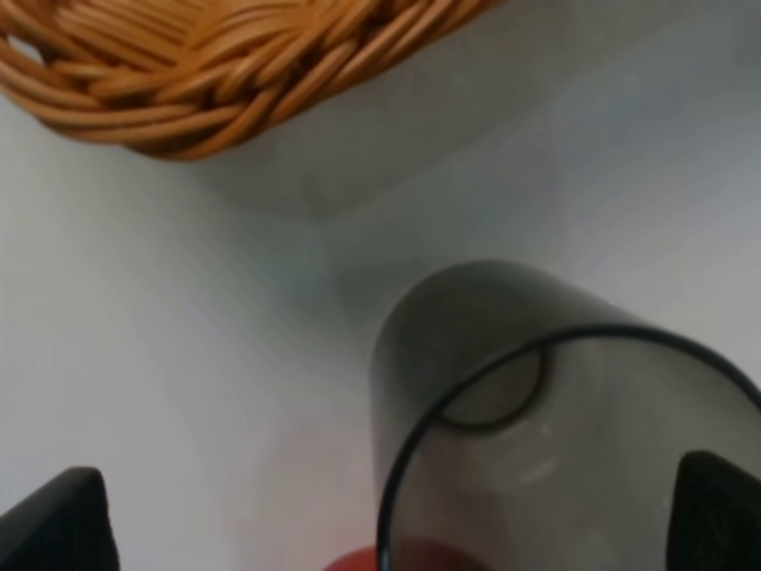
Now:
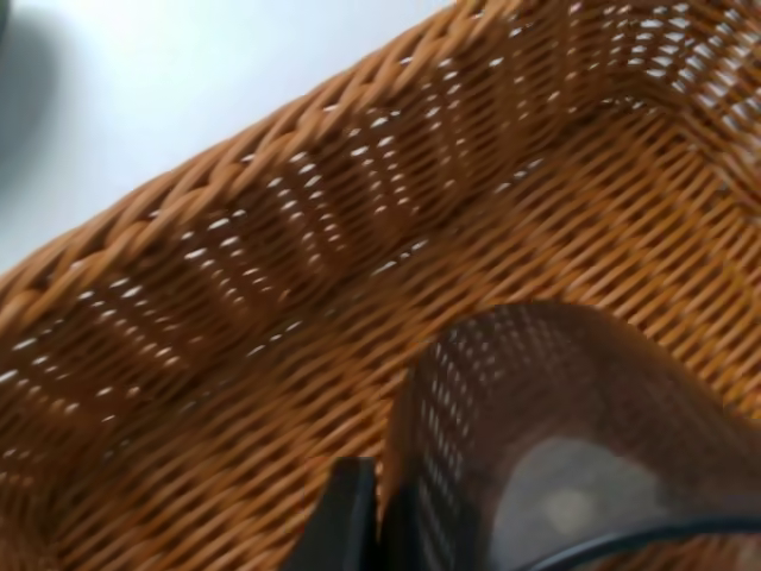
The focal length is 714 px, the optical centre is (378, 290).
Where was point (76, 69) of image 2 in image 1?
out of view
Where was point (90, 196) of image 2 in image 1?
out of view
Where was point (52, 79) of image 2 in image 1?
out of view
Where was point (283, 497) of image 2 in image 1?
out of view
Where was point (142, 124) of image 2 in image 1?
out of view
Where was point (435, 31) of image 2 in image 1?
out of view
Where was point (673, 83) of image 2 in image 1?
out of view
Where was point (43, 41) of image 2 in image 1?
out of view
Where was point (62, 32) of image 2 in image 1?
out of view
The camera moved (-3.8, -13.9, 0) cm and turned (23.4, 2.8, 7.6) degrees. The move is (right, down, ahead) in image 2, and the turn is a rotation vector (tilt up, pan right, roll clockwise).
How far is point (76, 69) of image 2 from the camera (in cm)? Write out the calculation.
Match in image 1: out of view, so can't triangulate
Depth ≈ 23.9 cm
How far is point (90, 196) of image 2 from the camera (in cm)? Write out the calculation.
Match in image 1: out of view, so can't triangulate
Depth ≈ 23.0 cm
